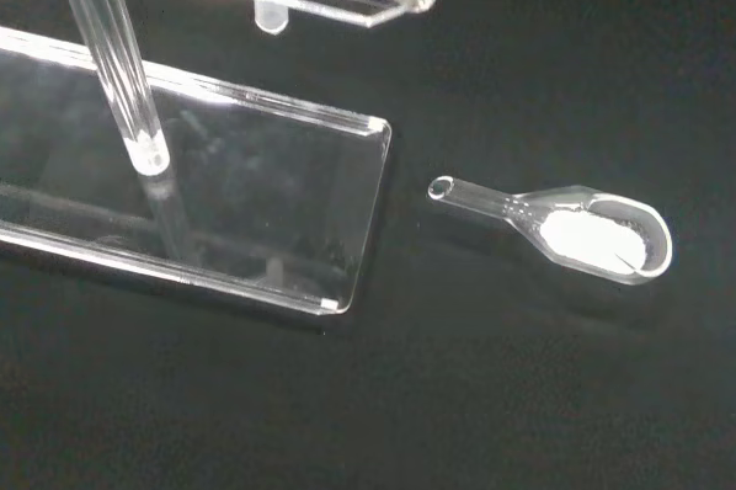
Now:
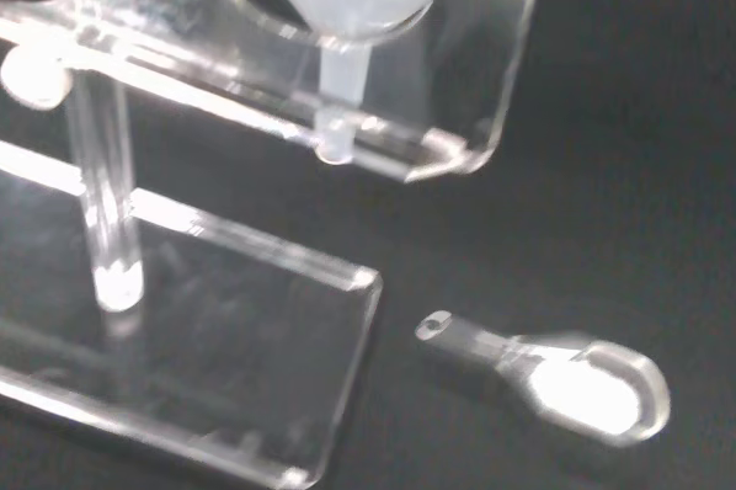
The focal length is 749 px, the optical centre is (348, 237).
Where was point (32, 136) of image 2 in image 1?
[47, 18]
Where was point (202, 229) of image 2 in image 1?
[216, 94]
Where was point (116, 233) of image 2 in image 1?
[135, 105]
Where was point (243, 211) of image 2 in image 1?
[255, 69]
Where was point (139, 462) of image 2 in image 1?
[191, 304]
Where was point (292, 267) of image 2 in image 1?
[307, 121]
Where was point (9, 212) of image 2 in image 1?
[39, 94]
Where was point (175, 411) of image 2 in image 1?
[216, 260]
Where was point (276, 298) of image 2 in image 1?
[295, 150]
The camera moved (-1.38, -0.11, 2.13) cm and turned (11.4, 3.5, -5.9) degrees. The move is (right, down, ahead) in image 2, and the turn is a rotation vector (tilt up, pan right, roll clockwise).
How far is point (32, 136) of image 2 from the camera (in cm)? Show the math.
Match in image 1: (47, 18)
Lens distortion: small
Without the rotation = (47, 18) rotated by (-11.4, -3.5, 5.9) degrees = (23, 138)
Parallax in x = 23 - 32 = -9 px, too small to triangulate
Depth ≈ 34.7 cm
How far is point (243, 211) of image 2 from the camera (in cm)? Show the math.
Match in image 1: (255, 69)
Lens distortion: small
Without the rotation = (255, 69) rotated by (-11.4, -3.5, 5.9) degrees = (221, 209)
Parallax in x = 221 - 243 = -22 px
Pixels from centre = 221 - 348 = -127 px
Depth = (focal length * move right - pixels from centre * move ahead) / parallax = (749 * (-1.38) - (-127) * 2.13) / (-22) = (-1033.62 - (-270.51)) / (-22) = -763.11 / (-22) = 34.7 cm
